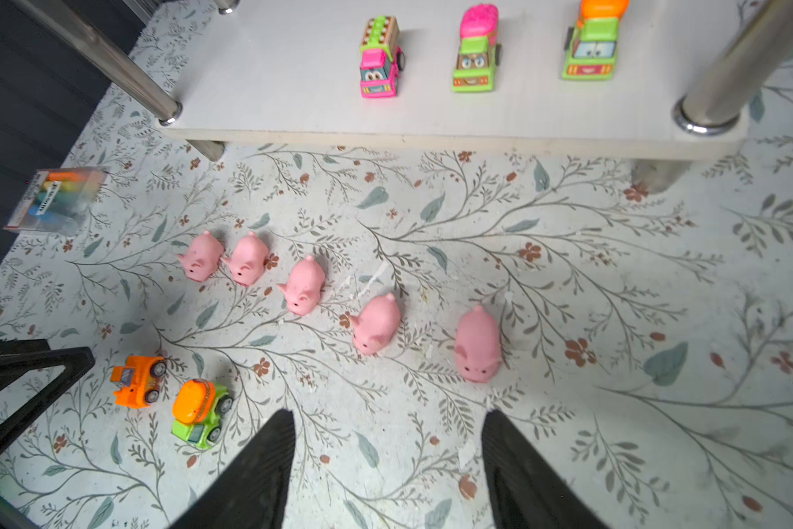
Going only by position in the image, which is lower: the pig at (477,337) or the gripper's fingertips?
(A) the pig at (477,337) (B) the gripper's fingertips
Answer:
B
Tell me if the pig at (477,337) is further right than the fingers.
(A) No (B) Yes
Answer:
B
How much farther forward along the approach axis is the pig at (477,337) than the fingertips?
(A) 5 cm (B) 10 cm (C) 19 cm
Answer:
B
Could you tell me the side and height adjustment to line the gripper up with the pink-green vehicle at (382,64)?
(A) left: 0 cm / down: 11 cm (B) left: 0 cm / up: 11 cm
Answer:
B
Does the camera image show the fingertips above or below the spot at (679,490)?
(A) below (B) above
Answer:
B
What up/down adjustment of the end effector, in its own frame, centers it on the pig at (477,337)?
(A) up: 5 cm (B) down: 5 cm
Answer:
B
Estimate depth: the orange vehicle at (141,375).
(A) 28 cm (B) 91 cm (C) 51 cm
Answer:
A
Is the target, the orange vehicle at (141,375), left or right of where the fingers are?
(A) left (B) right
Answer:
A
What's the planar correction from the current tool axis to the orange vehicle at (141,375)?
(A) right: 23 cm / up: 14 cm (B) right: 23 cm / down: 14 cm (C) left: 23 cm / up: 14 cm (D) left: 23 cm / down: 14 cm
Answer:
D
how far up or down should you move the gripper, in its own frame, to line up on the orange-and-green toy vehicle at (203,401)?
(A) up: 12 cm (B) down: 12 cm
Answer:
B
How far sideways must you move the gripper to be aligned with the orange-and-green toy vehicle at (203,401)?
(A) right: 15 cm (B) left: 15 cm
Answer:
B
